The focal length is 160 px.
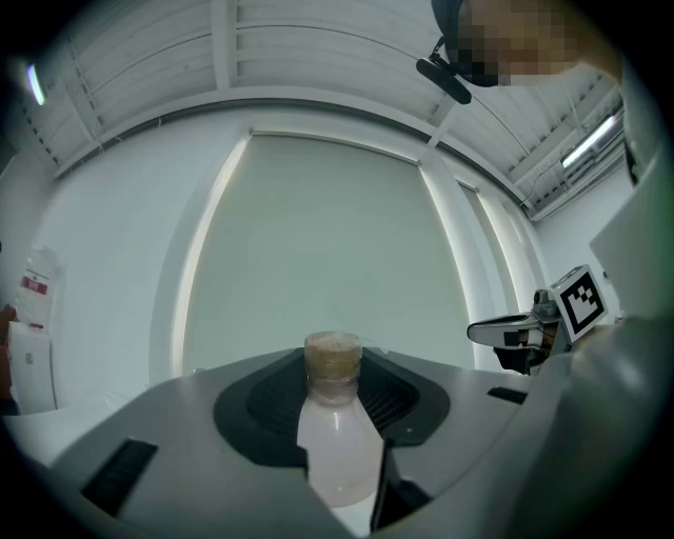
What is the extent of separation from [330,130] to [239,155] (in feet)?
2.38

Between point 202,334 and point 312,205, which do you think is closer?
point 202,334

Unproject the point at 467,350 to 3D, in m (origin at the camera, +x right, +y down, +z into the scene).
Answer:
(0.795, 0.489, 0.747)

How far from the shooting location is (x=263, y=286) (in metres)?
0.61

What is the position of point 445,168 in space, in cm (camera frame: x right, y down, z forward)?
(101.6, -94.3, 115.8)

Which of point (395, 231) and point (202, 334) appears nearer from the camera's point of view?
point (202, 334)

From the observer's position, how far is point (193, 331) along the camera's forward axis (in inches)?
18.87

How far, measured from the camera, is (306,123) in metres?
0.97

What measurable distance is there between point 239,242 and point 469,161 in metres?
2.62

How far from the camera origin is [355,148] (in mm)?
1158

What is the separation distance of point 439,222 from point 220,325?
58.36 inches

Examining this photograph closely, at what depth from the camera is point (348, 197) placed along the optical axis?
906 mm

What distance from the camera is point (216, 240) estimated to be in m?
0.63

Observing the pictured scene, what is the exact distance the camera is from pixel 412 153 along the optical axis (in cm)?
122.6

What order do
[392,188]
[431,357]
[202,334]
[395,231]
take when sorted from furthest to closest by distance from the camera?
1. [392,188]
2. [395,231]
3. [431,357]
4. [202,334]

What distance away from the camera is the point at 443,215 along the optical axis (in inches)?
42.98

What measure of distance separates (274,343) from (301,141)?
1.39 metres

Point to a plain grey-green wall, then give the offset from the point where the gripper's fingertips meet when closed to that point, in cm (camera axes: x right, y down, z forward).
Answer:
(316, 242), offset (-10.4, -18.4, 63.4)

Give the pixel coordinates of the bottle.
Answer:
(337, 441)
